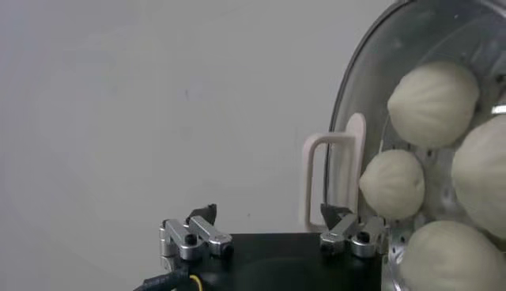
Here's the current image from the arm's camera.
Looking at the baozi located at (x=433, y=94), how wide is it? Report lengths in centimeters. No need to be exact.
7 cm
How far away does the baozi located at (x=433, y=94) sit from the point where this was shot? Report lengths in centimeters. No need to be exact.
22 cm
